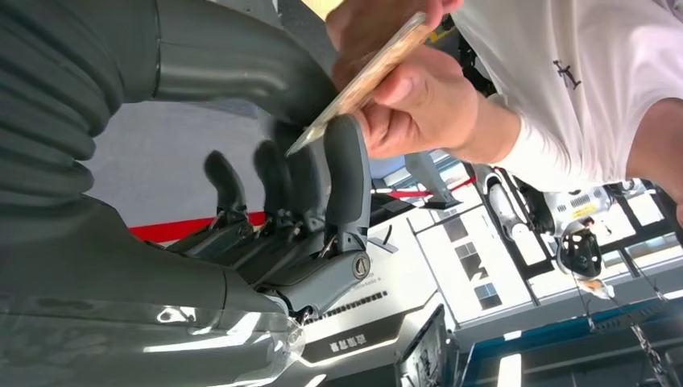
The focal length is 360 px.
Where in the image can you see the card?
(366, 72)

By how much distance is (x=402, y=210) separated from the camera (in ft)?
4.00
